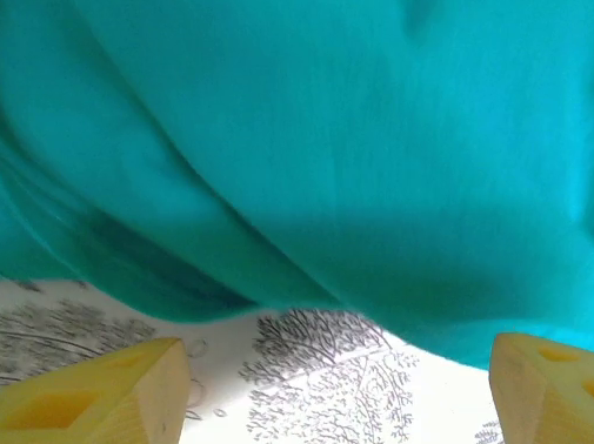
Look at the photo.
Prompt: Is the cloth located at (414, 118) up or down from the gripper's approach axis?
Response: Up.

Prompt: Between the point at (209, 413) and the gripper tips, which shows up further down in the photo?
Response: The point at (209, 413).

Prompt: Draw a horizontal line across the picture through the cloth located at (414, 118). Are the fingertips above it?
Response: No.

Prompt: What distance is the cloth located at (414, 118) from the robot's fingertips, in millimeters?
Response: 57 mm.

